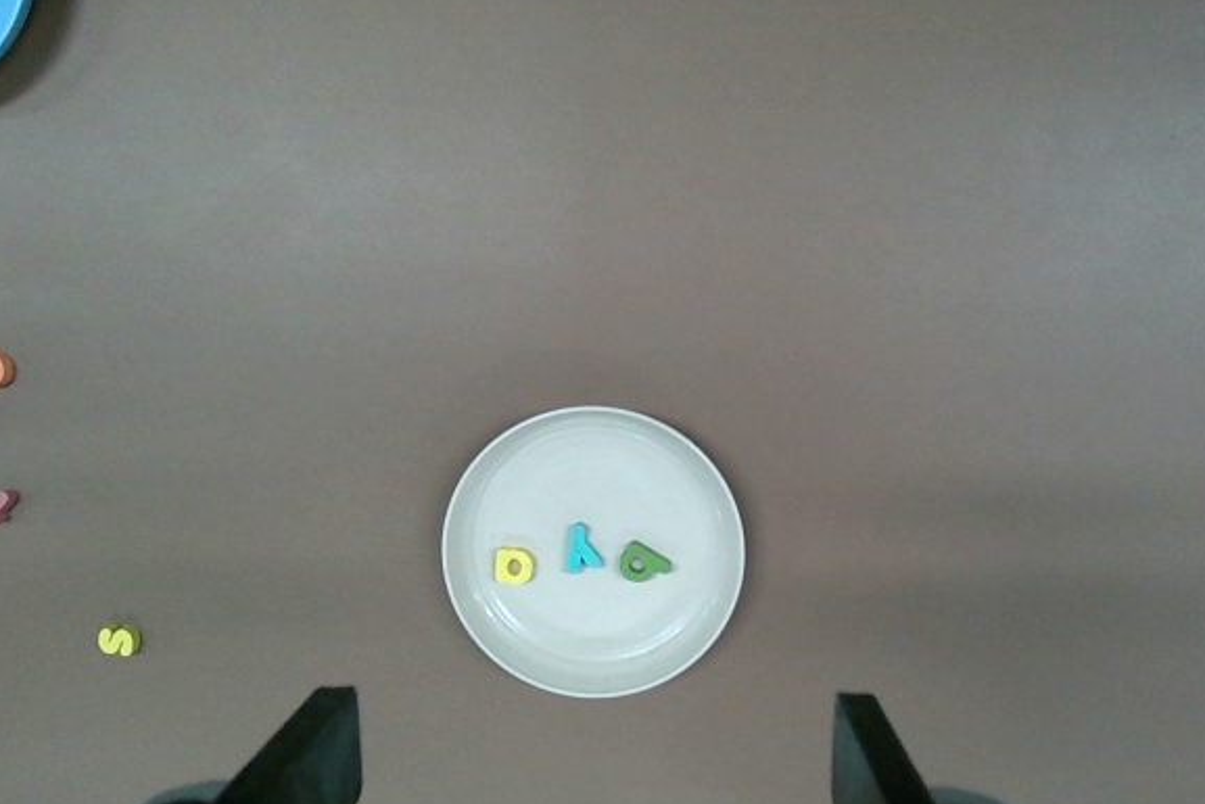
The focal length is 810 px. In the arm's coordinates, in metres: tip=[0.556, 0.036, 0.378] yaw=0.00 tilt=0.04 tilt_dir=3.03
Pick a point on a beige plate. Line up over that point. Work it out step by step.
Beige plate: at (594, 479)
Where the gripper would land: (655, 443)
Error right in the image ≈ -0.041 m
Error up in the image ≈ -0.024 m
Image right, in the arm's axes = (cos(yaw), sin(yaw)) = (cos(0.00), sin(0.00)) = (1.000, 0.000)
Image up, in the arm's axes = (-sin(yaw), cos(yaw)) = (0.000, 1.000)
Move = error right × image right + error up × image up = -0.041 × (1.000, 0.000) + (-0.024) × (0.000, 1.000) = (-0.041, -0.024) m
Target = tip + move = (0.556, 0.036) + (-0.041, -0.024) = (0.515, 0.012) m
Distance to move = √((-0.041)² + (-0.024)²) = 0.048 m
Lined up before the move (within 0.02 m)? 0.048 ≥ 0.02, so no
